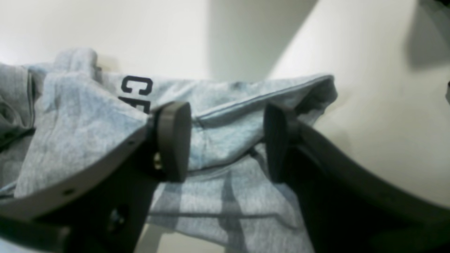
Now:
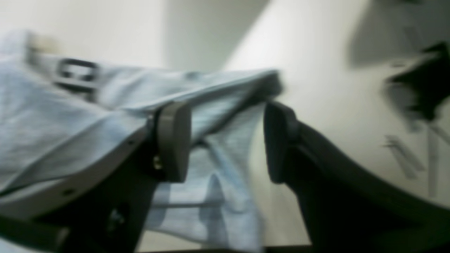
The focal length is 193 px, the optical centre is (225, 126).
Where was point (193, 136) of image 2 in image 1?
[240, 144]
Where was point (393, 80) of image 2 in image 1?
out of view
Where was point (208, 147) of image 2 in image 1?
[257, 156]
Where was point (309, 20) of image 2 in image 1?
[361, 22]
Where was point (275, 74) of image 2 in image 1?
[328, 80]
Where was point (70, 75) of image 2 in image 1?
[131, 90]
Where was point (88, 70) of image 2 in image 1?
[145, 85]
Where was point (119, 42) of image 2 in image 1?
[171, 58]
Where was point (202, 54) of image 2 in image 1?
[248, 64]
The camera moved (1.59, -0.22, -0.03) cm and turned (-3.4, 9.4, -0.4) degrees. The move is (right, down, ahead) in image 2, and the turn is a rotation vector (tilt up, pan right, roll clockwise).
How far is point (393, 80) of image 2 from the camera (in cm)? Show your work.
In image 1: out of view, so can't triangulate
Depth ≈ 22.7 cm
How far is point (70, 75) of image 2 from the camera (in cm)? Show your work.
In image 1: (131, 90)
Lens distortion: small
Corrected for the turn = (131, 90) rotated by (3.4, -9.4, 0.4) degrees = (87, 73)
Disparity in x = 87 - 70 = 17 px
Pixels from centre = 87 - 225 = -138 px
Depth = (focal length · move right - pixels from centre · move ahead) / disparity = (193 · 1.59 - (-138) · (-0.03)) / 17 = (306.87 - 4.14) / 17 = 302.73 / 17 = 17.8 cm
